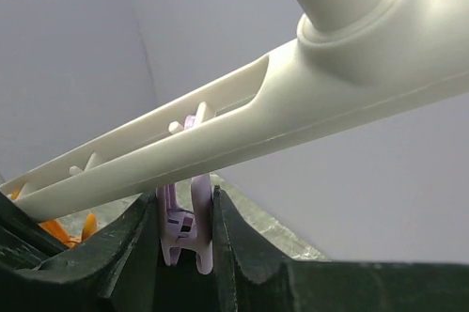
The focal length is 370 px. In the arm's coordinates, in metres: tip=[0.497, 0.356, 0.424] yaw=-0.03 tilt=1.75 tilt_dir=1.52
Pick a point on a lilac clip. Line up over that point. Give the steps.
Lilac clip: at (187, 225)
Going straight down, the gripper lands at: (185, 198)
Gap right in the image ≈ 0.001 m
Gap up in the image ≈ -0.014 m
Image right, in the arm's axes = (cos(yaw), sin(yaw)) = (cos(-0.03), sin(-0.03)) = (1.000, -0.030)
Image up, in the arm's axes = (-sin(yaw), cos(yaw)) = (0.030, 1.000)
Move = gap right × image right + gap up × image up = 0.001 × (1.000, -0.030) + (-0.014) × (0.030, 1.000) = (0.001, -0.014) m
New position = tip + move = (0.497, 0.356) + (0.001, -0.014) = (0.498, 0.342) m
Length of the move = √(0.001² + (-0.014)²) = 0.014 m
Already lined up (within 0.02 m)? 0.014 < 0.02, so yes
